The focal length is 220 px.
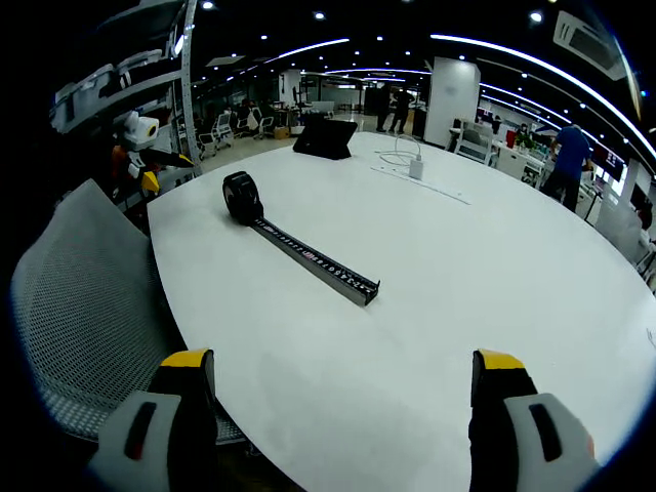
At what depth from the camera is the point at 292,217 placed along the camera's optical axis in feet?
1.249

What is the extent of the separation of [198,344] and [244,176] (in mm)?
274

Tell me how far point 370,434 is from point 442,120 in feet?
20.543

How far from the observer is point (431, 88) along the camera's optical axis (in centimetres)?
419.8

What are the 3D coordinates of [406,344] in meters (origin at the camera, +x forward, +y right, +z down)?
(0.200, 0.071, 0.095)

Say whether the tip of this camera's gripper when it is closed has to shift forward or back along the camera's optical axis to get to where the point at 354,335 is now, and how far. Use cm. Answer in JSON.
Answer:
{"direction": "forward", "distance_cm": 8.5}

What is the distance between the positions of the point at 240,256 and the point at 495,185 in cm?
81.3

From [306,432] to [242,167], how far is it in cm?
71.7

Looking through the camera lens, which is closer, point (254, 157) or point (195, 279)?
point (195, 279)

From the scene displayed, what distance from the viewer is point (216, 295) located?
0.243 meters

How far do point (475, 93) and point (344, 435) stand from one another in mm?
6372

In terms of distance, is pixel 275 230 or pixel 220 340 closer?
pixel 220 340

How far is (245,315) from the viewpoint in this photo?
224mm

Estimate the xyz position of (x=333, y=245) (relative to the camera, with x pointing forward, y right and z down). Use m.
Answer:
(0.321, -0.005, -0.009)

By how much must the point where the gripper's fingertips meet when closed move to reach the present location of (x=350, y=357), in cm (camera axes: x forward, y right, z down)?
(6.7, 0.9, 4.0)

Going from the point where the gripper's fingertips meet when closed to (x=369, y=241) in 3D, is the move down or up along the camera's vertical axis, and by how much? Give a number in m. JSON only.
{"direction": "up", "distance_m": 0.078}

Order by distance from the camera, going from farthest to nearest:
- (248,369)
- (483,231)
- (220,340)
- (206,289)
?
(483,231) → (206,289) → (220,340) → (248,369)

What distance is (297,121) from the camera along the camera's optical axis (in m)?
4.659

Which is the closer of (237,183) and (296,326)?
(296,326)

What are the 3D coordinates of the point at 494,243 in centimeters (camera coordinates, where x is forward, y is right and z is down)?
(33.6, 30.0, -1.6)

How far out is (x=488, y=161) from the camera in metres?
2.253

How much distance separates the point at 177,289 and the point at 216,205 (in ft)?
0.817

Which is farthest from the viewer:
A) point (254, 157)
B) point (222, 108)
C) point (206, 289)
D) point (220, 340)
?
point (222, 108)

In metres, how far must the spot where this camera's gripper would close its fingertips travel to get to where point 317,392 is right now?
0.076

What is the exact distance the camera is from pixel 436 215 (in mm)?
399

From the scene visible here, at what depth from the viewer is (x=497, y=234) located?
36.0 cm

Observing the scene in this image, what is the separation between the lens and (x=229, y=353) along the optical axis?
18.7 centimetres
